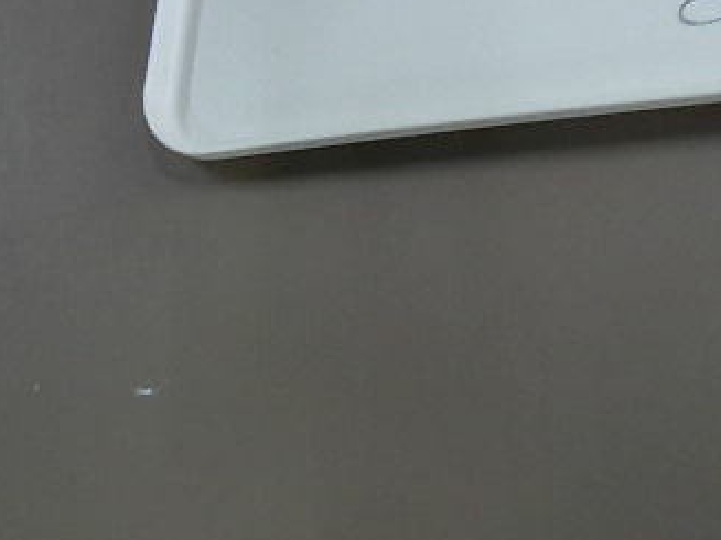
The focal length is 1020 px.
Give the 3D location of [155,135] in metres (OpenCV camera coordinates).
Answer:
(-0.085, -0.056, 0.422)

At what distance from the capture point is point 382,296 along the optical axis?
374 millimetres

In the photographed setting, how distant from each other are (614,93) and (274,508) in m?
0.191

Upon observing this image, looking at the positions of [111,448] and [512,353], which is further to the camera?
[111,448]

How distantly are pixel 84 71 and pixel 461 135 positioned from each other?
0.187 metres

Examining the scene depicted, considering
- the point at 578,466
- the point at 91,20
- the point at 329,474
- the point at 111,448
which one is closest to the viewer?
the point at 578,466

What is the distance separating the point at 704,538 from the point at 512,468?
0.063 meters

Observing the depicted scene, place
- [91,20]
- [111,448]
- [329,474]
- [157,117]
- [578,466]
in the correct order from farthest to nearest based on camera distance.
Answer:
[91,20]
[157,117]
[111,448]
[329,474]
[578,466]

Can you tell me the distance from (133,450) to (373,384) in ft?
0.325

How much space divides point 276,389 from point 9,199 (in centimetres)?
16.5

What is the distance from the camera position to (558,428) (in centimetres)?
33.5

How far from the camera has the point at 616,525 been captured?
31.8cm

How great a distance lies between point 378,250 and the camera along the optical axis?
381mm

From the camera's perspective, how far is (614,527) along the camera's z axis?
12.53 inches

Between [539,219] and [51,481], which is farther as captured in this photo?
[51,481]

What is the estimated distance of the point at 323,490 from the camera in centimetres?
35.7

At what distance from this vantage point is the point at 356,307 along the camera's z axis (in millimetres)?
377

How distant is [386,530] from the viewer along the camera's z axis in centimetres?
34.4

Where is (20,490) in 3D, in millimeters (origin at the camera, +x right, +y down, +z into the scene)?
(-133, 86, 402)

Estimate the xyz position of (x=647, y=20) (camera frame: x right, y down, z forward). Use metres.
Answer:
(0.105, -0.091, 0.371)

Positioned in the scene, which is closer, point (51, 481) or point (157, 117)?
point (51, 481)

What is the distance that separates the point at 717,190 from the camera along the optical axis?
342 millimetres

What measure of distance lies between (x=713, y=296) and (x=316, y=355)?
0.141 meters
